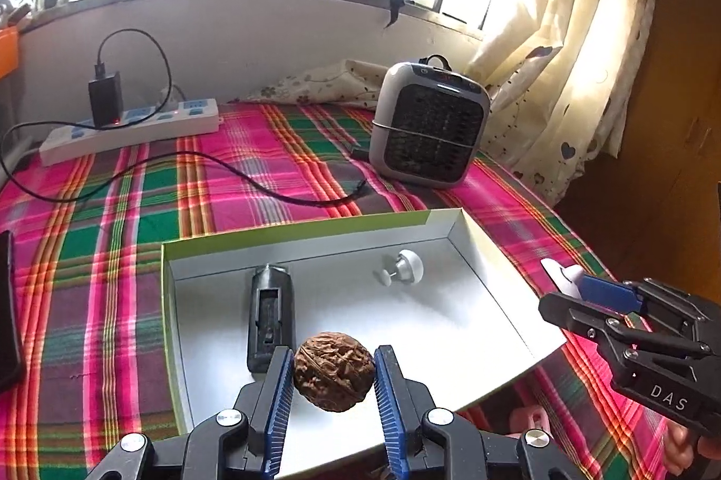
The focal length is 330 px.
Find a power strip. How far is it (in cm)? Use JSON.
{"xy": [134, 132], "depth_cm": 32.0}
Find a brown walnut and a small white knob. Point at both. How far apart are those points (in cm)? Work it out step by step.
Brown walnut: at (334, 370), depth ≈ 10.5 cm
Small white knob: at (407, 269), depth ≈ 22.8 cm
Gap across the image ≈ 6.3 cm
Depth gap = 22.8 - 10.5 = 12.3 cm
Distance = √(gap across the image² + depth gap²) = √(6.3² + 12.3²) = 13.8 cm
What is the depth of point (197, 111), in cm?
34.9
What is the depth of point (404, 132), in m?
0.301
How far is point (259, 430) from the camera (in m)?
0.073
